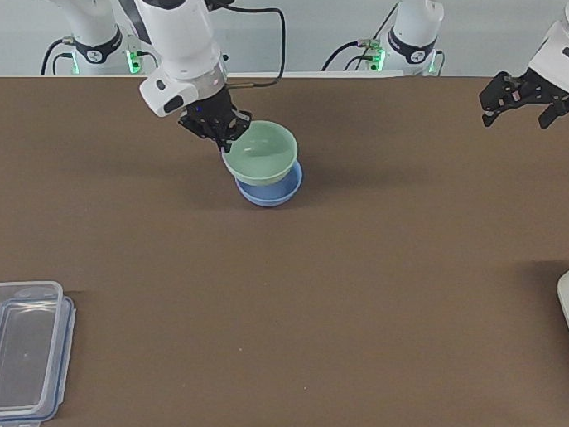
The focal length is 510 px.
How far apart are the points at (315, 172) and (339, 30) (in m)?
1.021
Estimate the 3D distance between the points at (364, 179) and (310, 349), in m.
0.381
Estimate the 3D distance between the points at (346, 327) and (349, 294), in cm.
6.3
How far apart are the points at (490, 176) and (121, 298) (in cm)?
79.2
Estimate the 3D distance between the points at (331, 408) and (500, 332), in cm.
33.0
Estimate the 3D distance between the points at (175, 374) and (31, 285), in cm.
31.5
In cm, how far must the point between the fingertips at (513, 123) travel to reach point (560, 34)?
20.6
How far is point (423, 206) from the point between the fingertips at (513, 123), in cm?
29.3
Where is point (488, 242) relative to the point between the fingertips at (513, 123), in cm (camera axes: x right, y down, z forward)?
5.2, 21.3, 20.0
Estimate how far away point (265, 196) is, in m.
1.041
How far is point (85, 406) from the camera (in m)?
0.808
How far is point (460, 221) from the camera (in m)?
1.016
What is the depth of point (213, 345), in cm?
86.9
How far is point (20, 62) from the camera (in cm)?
196.7
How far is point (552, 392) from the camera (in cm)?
83.5
